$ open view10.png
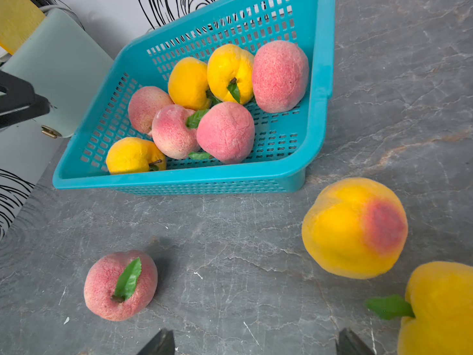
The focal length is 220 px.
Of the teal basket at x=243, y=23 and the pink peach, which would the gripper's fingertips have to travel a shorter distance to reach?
the pink peach

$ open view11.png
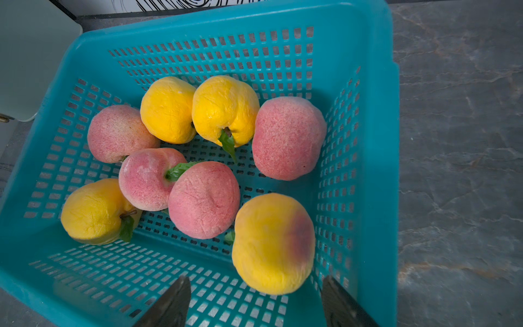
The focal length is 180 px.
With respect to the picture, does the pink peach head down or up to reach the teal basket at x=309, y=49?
up

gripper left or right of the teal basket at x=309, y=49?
left

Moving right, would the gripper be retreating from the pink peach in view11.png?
yes

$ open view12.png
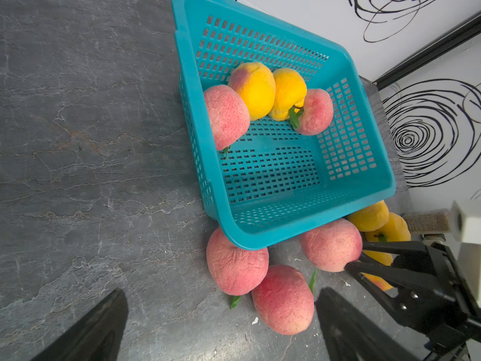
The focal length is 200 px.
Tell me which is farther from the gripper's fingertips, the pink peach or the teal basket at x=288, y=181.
the teal basket

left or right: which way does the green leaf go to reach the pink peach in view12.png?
right

